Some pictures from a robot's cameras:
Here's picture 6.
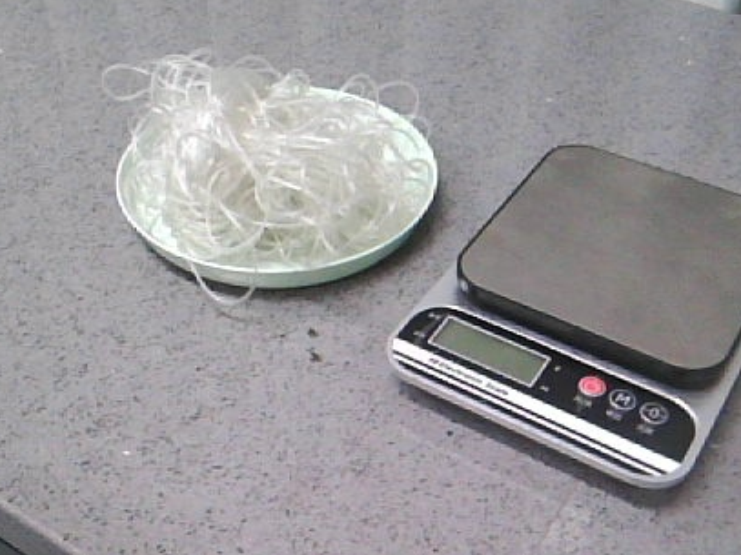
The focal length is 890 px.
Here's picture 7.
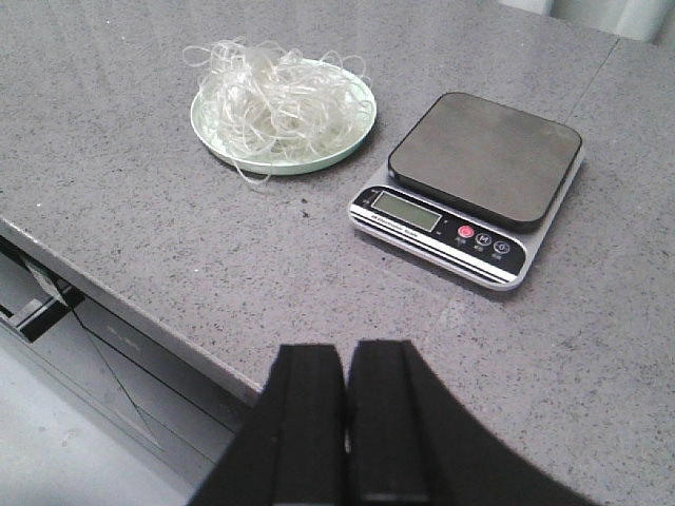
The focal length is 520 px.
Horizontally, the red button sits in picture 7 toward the right.
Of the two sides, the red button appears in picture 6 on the right.
